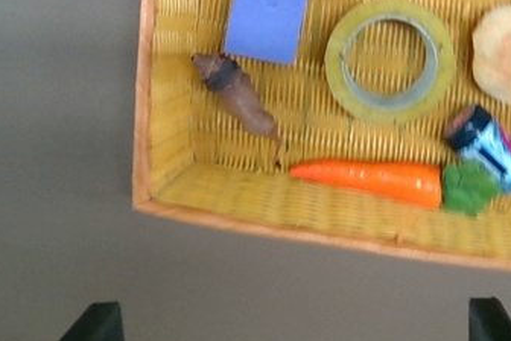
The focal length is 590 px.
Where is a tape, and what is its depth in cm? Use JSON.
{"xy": [402, 107], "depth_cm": 52.6}
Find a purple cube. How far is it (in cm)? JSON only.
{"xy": [266, 14], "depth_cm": 48.5}
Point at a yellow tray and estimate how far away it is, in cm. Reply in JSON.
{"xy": [206, 174], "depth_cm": 55.1}
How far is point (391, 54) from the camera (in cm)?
55.1
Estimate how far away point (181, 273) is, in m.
0.583
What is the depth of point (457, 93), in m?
0.553
